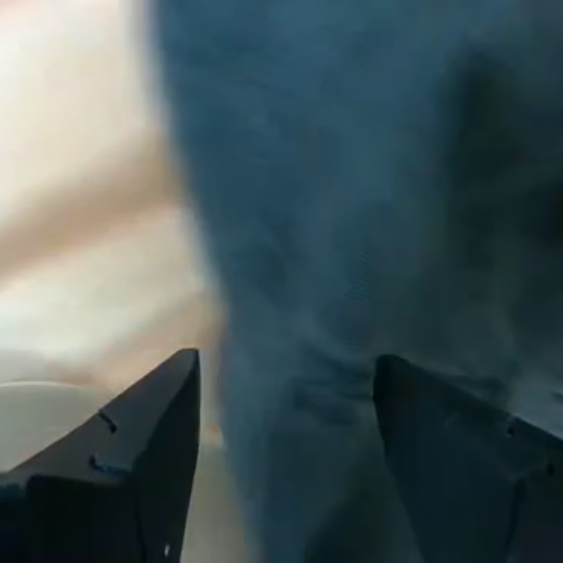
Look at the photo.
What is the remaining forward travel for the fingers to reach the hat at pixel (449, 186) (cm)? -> 6.3 centimetres
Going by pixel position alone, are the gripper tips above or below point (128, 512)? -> above
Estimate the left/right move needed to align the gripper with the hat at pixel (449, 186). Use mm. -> right 53 millimetres
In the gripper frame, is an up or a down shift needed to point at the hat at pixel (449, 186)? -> up
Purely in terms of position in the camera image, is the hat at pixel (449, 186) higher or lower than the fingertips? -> higher
